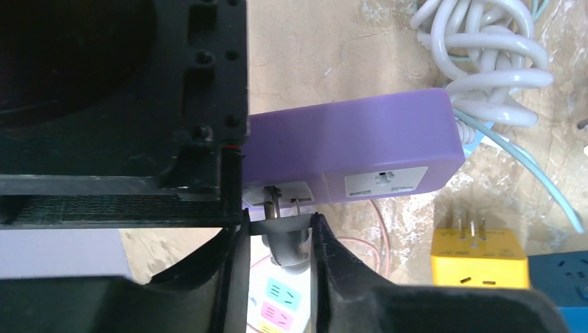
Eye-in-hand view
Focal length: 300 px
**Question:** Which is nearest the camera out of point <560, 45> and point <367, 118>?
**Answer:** point <367, 118>

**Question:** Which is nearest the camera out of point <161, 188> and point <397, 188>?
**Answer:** point <161, 188>

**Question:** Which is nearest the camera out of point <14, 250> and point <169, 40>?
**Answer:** point <169, 40>

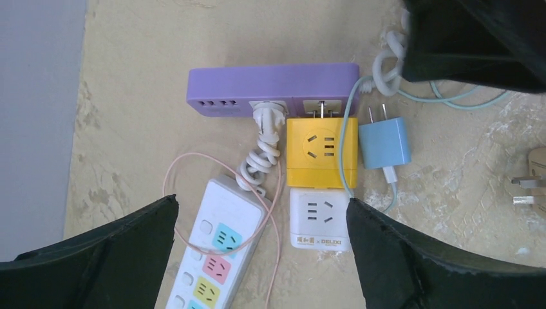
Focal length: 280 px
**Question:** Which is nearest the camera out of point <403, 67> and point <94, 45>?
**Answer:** point <403, 67>

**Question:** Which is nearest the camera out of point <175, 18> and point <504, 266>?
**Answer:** point <504, 266>

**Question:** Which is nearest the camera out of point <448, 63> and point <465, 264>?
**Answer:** point <465, 264>

